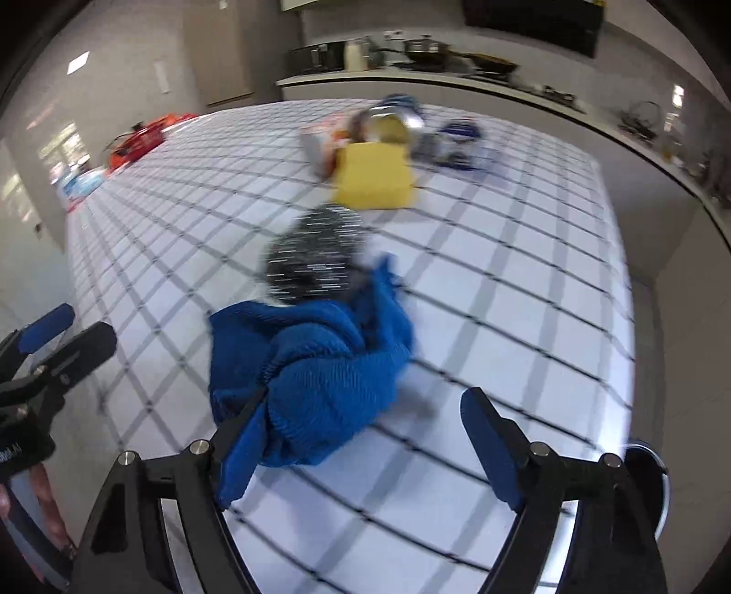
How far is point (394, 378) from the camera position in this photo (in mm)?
112

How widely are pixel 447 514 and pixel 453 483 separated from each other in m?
0.01

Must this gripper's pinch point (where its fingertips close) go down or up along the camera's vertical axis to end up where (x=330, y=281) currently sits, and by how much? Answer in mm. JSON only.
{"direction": "up", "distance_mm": 53}

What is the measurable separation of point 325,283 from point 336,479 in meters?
0.09

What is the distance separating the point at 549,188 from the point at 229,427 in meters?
0.33

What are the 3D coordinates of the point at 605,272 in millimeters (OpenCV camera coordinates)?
(192, -35, 165)

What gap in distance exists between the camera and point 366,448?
0.12 m

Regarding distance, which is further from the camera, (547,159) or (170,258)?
(547,159)

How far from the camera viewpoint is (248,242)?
20.6 centimetres

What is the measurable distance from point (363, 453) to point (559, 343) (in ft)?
0.41

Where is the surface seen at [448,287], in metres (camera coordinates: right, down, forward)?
(0.049, -0.017, 0.164)

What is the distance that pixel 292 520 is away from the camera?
0.10 meters

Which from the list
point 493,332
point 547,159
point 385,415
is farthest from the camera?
point 547,159

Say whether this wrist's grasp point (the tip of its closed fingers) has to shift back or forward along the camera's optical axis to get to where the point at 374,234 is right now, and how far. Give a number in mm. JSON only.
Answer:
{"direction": "forward", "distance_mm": 67}

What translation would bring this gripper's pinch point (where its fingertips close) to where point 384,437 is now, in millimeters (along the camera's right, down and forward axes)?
(6, 19, -11)

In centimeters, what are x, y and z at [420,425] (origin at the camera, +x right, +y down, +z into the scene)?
(2.4, 5.1, 12.0)

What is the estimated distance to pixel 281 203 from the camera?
0.772 feet

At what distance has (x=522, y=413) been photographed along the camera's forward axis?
117 mm

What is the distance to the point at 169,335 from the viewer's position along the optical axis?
0.16m

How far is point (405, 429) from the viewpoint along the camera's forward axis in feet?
0.39

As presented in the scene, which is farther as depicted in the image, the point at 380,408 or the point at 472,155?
the point at 472,155

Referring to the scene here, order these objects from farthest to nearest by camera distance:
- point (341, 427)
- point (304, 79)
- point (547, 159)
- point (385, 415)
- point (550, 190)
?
point (304, 79) > point (547, 159) > point (550, 190) > point (385, 415) > point (341, 427)

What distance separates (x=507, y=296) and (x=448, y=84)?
160.5 centimetres

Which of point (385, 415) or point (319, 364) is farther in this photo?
point (385, 415)

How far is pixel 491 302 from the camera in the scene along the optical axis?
0.16 meters

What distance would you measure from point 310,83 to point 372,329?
217.7cm

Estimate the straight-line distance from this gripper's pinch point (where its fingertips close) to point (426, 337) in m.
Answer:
0.04
